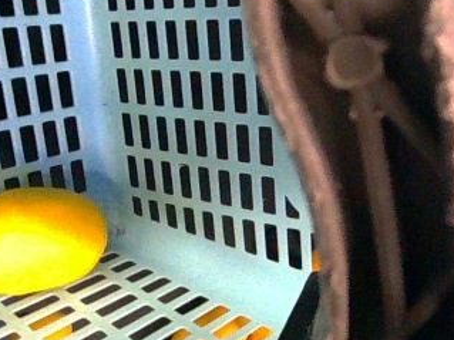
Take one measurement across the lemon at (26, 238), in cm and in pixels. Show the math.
Real size ≈ 5.5 cm
Edges: (15, 188), (38, 292)
Size in pixels = √((38 - 15)² + (292 - 188)²) = 107 px
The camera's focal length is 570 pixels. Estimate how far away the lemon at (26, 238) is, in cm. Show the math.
Depth = focal length · real size / size in pixels = 570 · 5.5 / 107 = 29.3 cm
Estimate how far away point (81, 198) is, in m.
0.31
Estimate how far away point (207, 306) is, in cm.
29.9
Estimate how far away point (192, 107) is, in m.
0.30
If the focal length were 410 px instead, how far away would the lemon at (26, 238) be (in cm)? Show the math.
Depth = focal length · real size / size in pixels = 410 · 5.5 / 107 = 21.1 cm
